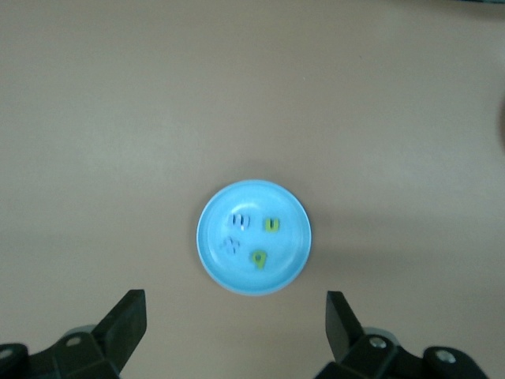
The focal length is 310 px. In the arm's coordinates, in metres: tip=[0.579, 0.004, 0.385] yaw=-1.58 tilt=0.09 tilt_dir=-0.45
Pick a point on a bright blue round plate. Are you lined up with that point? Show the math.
Bright blue round plate: at (253, 232)
Going straight down, the gripper lands at: (241, 227)
Error right in the picture ≈ 0.021 m
Error up in the picture ≈ -0.011 m
Picture right, in the arm's axes = (cos(yaw), sin(yaw)) = (cos(-1.58), sin(-1.58)) = (-0.009, -1.000)
Picture up, in the arm's axes = (-sin(yaw), cos(yaw)) = (1.000, -0.009)
Move = error right × picture right + error up × picture up = 0.021 × (-0.009, -1.000) + (-0.011) × (1.000, -0.009) = (-0.011, -0.021) m
Goal = tip + move = (0.579, 0.004) + (-0.011, -0.021) = (0.568, -0.017) m
Distance to move = √((-0.011)² + (-0.021)²) = 0.024 m
Lined up (within 0.02 m)? 0.024 ≥ 0.02, so no
